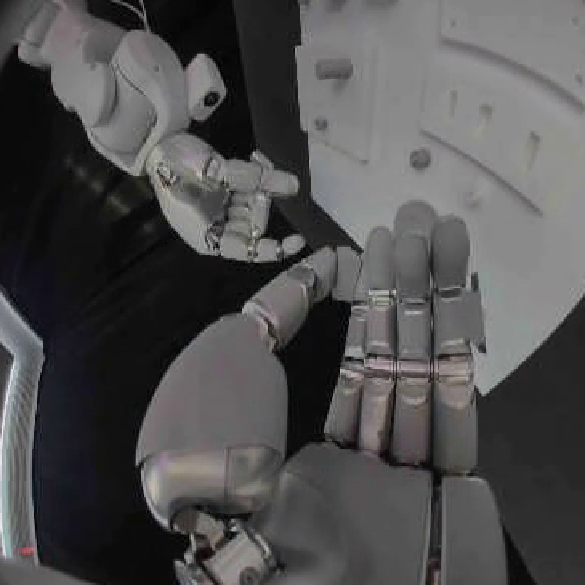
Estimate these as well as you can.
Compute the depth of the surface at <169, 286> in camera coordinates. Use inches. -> 41.2 inches
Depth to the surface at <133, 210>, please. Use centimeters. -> 118.9 centimeters
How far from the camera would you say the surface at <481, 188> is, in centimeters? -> 12.0 centimeters
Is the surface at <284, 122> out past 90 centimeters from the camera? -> no
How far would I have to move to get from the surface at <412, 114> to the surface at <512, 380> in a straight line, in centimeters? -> 22.9 centimeters
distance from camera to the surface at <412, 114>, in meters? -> 0.149 meters
